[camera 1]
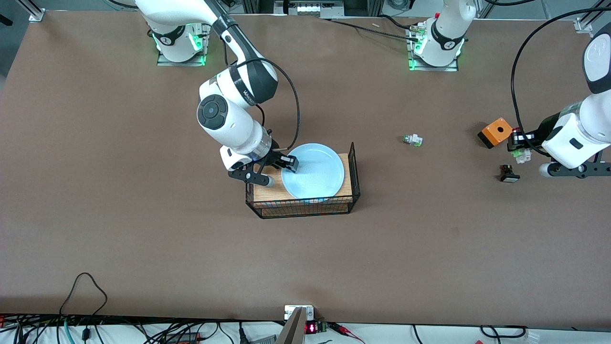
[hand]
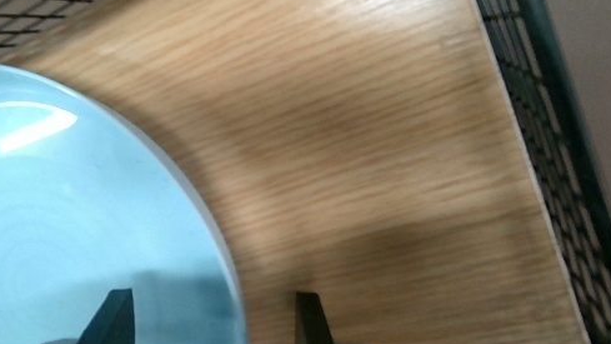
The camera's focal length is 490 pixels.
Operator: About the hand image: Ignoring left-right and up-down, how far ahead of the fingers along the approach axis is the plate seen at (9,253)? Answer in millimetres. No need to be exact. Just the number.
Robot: 28
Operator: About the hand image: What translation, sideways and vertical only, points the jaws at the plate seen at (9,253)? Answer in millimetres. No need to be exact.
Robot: left 84; up 13
